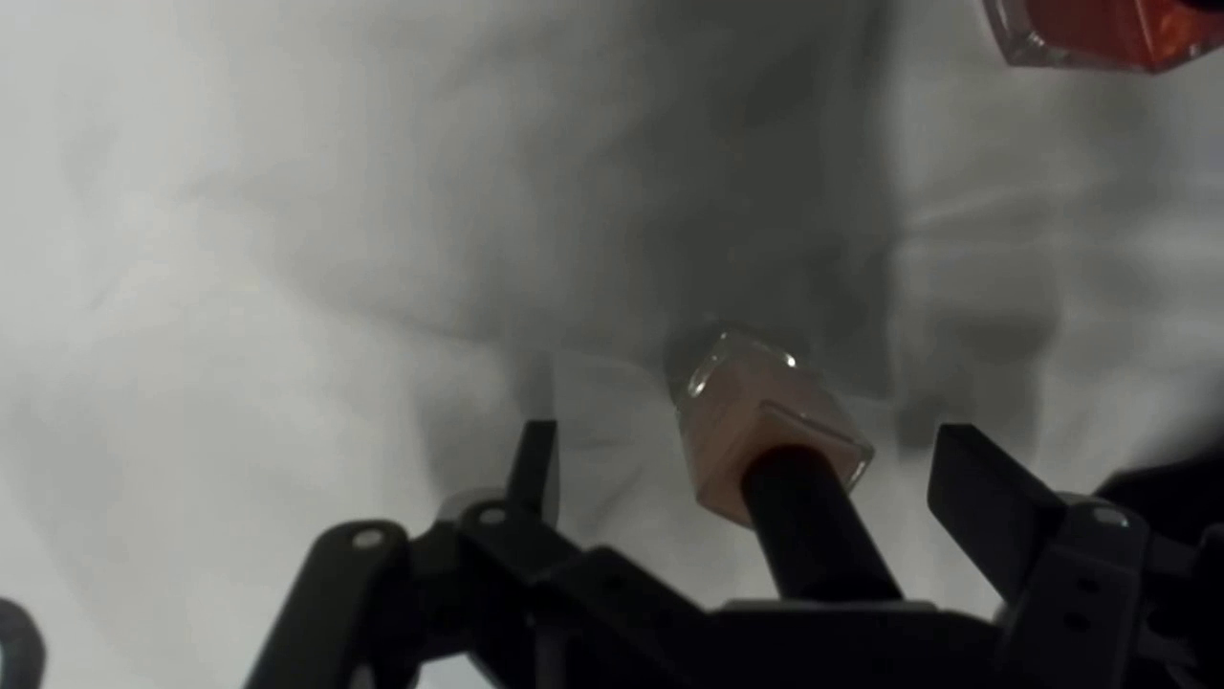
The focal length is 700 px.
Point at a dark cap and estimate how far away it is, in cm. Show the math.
Position in the image: (809, 522)
Opposite edges: (768, 562), (857, 513)
Apparent span = √((857 - 768)² + (562 - 513)²) = 102 px
Actual span ≈ 1.8 cm
Depth = focal length · actual span / apparent span = 700 · 1.8 / 102 = 12.4 cm
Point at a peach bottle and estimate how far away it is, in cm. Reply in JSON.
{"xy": [751, 407], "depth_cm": 14.0}
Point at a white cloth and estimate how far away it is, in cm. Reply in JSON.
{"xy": [239, 335], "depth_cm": 16.5}
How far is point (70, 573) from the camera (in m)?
0.193
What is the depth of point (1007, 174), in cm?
15.4
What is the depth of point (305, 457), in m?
0.179
